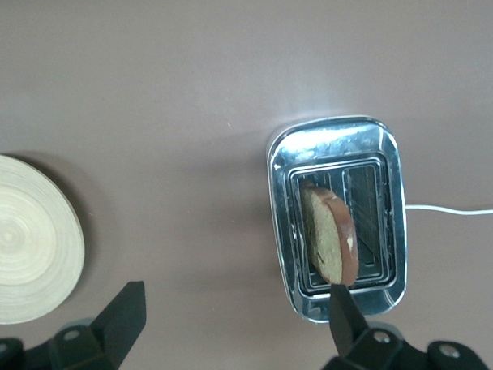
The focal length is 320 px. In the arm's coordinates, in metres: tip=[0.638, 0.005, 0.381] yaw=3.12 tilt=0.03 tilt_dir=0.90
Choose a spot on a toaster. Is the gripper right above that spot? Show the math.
Toaster: at (284, 223)
Where the gripper would land: (256, 180)
Error right in the image ≈ 0.037 m
Error up in the image ≈ -0.024 m
Image right, in the arm's axes = (cos(yaw), sin(yaw)) = (cos(3.12), sin(3.12)) = (-1.000, 0.022)
Image up, in the arm's axes = (-sin(yaw), cos(yaw)) = (-0.022, -1.000)
Move = error right × image right + error up × image up = 0.037 × (-1.000, 0.022) + (-0.024) × (-0.022, -1.000) = (-0.036, 0.025) m
Target = tip + move = (0.638, 0.005) + (-0.036, 0.025) = (0.602, 0.030) m
Distance to move = √((-0.036)² + 0.025²) = 0.044 m
Lined up (within 0.02 m)? 0.044 ≥ 0.02, so no
